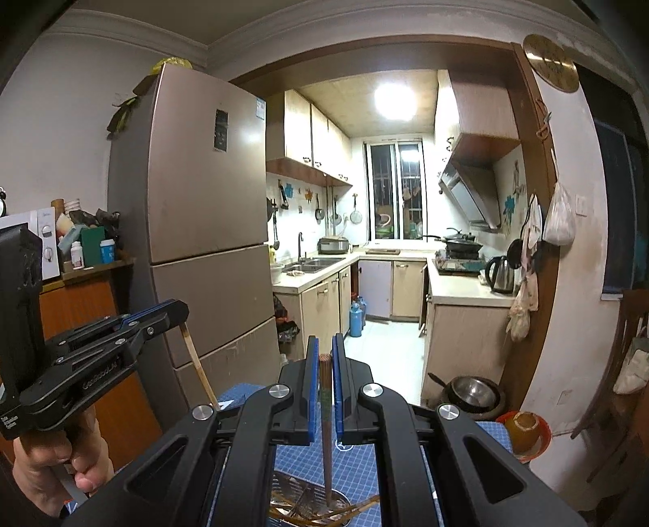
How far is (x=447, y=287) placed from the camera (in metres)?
1.352

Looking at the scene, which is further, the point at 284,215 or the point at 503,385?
the point at 284,215

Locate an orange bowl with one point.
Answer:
(545, 436)

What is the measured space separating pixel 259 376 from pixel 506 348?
1.338 m

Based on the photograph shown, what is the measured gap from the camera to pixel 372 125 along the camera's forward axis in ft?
8.183

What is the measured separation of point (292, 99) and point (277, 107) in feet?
0.547

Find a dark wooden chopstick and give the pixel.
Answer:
(325, 426)

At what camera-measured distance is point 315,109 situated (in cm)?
192.8

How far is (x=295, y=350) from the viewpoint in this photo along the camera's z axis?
163.2 cm

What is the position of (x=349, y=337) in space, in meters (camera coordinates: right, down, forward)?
(0.265, 0.638, 2.554)

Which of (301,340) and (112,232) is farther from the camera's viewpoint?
(301,340)

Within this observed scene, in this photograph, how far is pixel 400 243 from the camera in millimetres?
3088

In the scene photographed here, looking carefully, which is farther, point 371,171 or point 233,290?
point 371,171

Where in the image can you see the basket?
[300,497]

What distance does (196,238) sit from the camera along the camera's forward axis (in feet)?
2.427

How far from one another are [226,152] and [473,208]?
1878mm

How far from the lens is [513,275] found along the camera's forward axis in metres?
1.138

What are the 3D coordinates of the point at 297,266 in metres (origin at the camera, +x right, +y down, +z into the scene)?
(-0.236, -0.082, 2.193)

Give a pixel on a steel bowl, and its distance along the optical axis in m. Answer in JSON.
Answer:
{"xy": [473, 391], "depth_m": 1.112}

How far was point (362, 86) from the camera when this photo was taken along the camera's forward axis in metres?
1.588

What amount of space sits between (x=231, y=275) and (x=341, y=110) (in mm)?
2105
